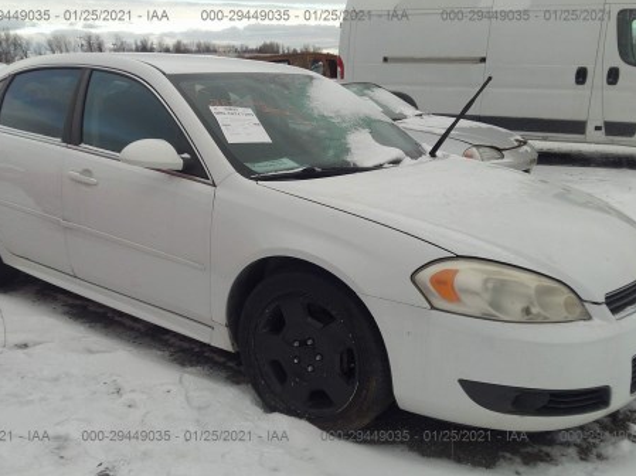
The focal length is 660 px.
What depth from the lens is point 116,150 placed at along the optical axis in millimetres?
3303

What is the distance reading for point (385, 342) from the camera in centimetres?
241

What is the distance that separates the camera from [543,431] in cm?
250

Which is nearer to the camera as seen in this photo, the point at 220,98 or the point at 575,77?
the point at 220,98

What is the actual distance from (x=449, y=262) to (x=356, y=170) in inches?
35.3

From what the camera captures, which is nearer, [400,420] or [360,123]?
[400,420]

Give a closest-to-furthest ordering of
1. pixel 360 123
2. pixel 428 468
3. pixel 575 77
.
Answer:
1. pixel 428 468
2. pixel 360 123
3. pixel 575 77

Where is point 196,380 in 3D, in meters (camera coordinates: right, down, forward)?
(-0.58, 0.67, 3.08)

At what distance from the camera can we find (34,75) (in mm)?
3942

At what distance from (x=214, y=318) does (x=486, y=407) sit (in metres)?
1.25

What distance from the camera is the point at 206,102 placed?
313cm

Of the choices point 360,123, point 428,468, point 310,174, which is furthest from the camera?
point 360,123

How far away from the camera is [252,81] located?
347cm

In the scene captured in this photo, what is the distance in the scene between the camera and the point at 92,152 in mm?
3387

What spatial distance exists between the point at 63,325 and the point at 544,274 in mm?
2630

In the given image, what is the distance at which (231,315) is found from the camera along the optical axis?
9.48ft

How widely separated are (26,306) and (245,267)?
1.89 m

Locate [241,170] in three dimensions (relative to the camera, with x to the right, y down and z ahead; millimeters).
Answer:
(-335, -293, 2882)

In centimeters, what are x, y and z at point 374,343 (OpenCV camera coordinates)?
(21, 39, 244)

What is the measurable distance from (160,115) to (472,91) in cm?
776

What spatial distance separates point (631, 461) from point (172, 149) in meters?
2.27

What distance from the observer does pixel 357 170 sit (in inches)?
122
